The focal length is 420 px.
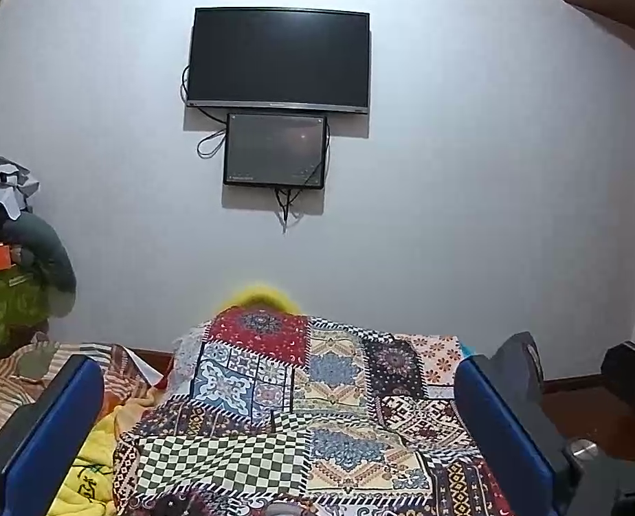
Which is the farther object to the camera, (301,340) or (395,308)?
(395,308)

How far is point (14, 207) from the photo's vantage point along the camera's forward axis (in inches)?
53.69

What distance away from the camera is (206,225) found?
1703 millimetres

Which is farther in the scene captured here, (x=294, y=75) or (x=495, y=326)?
(x=495, y=326)

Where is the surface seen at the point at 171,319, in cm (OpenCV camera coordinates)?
(-63.4, 27.2, 176.0)

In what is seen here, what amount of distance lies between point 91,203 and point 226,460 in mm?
1506

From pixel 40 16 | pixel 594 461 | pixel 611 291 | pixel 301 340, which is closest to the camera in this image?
pixel 594 461

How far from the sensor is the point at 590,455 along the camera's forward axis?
0.070 metres

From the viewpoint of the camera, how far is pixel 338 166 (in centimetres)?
169.4

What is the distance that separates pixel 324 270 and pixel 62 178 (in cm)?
123.7

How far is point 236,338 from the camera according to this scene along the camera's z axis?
3.135 feet

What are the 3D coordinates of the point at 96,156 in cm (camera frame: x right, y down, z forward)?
(-95.5, -43.6, 162.0)

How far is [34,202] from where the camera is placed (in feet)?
5.314

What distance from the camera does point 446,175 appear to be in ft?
5.657

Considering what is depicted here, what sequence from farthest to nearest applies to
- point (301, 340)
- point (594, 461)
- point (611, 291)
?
point (611, 291), point (301, 340), point (594, 461)

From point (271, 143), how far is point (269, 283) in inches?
22.71

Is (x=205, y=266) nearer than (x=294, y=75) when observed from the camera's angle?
No

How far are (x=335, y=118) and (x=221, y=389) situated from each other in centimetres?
122.7

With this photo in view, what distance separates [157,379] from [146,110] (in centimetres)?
113.1

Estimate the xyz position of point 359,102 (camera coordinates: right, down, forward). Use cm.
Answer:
(17.5, -61.5, 159.2)

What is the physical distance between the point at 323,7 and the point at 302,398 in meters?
1.539

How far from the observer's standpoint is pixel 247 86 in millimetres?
1555

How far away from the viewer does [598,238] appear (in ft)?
5.962
